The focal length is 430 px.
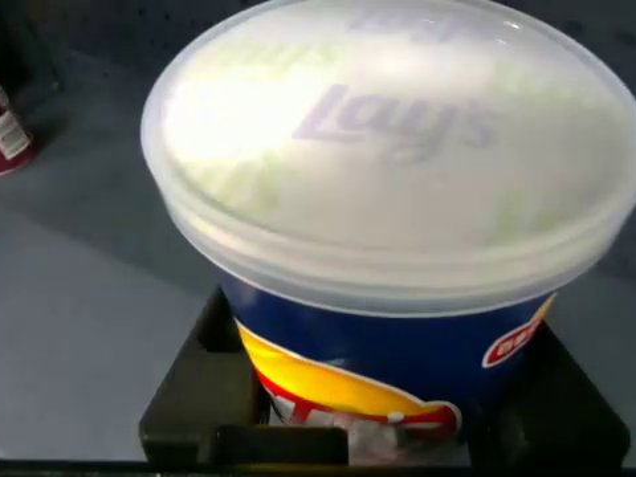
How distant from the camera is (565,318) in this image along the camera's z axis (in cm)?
29.9

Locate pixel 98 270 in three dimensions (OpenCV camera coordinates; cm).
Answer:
(-16.2, 2.4, 32.6)

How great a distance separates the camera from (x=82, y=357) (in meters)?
0.283

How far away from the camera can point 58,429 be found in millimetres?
255

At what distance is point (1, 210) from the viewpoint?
0.362 metres

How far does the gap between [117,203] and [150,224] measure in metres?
0.041

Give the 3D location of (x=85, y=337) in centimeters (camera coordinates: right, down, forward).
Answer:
(-15.4, 6.6, 29.2)

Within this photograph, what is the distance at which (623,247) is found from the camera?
0.304 metres

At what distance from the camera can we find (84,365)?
0.280m

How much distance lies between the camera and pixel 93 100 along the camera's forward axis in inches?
18.01

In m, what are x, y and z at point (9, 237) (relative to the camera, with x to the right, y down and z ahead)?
(-0.240, -0.001, 0.344)

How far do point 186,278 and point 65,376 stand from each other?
0.315ft

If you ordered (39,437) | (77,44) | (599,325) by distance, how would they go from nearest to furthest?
(39,437) → (599,325) → (77,44)

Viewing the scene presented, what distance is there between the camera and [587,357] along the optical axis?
0.925 feet

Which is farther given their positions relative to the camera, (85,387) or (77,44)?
(77,44)

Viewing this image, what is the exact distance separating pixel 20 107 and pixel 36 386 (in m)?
0.305

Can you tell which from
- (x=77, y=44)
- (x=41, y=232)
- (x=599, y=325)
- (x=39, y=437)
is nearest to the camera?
(x=39, y=437)

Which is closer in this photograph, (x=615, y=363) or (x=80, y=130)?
(x=615, y=363)

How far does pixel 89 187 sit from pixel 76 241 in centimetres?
6.0

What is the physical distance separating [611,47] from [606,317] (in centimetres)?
17.7

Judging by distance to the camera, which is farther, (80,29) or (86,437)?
(80,29)

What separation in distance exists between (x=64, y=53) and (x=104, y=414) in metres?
0.352

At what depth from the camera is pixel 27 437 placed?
25.2cm
